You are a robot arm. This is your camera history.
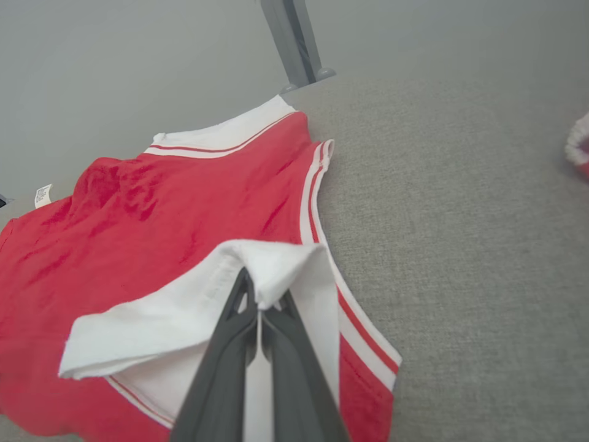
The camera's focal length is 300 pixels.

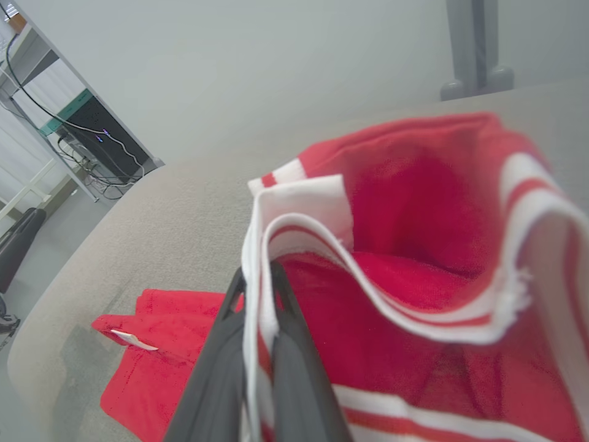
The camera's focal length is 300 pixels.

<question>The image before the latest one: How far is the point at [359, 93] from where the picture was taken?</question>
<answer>283 mm</answer>
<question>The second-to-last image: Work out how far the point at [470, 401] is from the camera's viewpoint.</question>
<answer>118 mm</answer>
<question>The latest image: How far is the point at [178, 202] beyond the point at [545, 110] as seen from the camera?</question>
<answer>191 mm</answer>
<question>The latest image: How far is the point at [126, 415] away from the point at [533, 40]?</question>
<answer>738 mm</answer>
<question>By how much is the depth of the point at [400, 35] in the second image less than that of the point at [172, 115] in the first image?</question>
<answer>91 mm</answer>
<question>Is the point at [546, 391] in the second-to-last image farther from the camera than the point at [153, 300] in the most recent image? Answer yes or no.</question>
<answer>No</answer>
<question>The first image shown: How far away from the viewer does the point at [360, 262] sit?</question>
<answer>167 mm</answer>
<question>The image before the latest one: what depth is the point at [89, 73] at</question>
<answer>586 mm</answer>
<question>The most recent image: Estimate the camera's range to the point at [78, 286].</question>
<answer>446 mm</answer>
